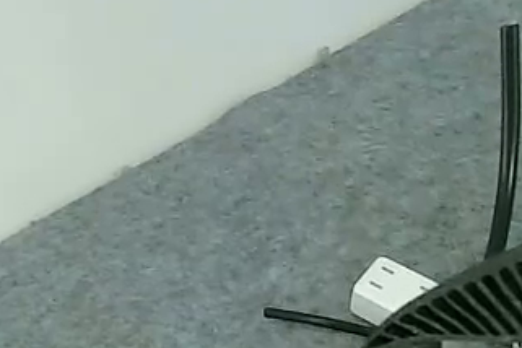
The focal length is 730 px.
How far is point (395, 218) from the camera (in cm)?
43.5
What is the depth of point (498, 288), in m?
0.139
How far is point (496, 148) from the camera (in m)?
0.462
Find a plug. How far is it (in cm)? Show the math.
Position in the image: (389, 285)
Opposite edges: (350, 310), (411, 268)
Size in the image = √((411 − 350)² + (310 − 268)²) = 74 px
True size ≈ 3.7 cm
Distance = focal length × true size / size in the image = 730 × 3.7 / 74 = 36.5 cm
